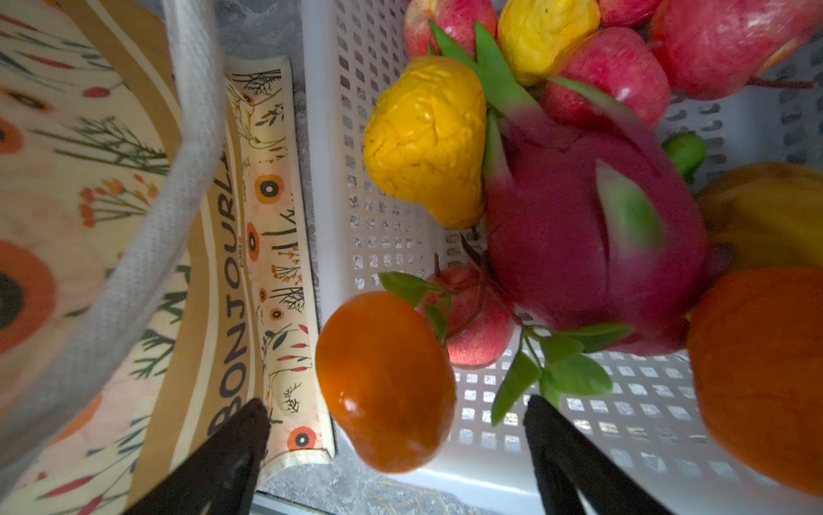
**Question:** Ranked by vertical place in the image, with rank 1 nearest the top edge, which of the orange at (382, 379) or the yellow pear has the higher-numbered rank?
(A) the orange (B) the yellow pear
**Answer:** A

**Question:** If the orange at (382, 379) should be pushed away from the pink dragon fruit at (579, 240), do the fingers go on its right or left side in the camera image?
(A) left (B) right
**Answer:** B

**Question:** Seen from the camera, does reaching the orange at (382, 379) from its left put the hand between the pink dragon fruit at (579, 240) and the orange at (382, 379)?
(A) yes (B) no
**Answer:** B

